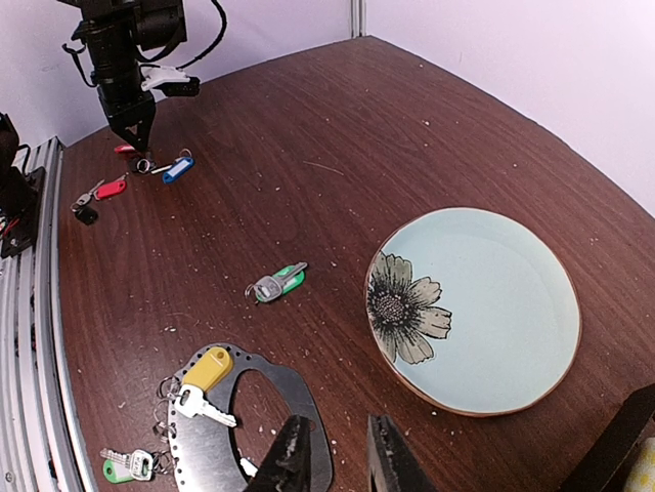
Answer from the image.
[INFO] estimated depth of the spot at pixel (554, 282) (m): 0.275
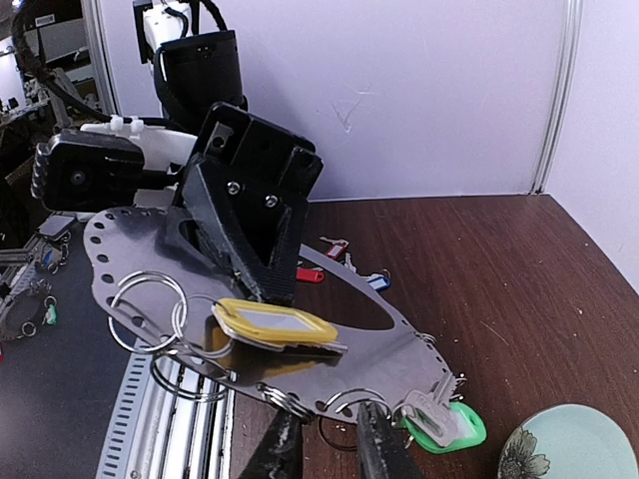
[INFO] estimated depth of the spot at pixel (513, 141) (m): 0.704
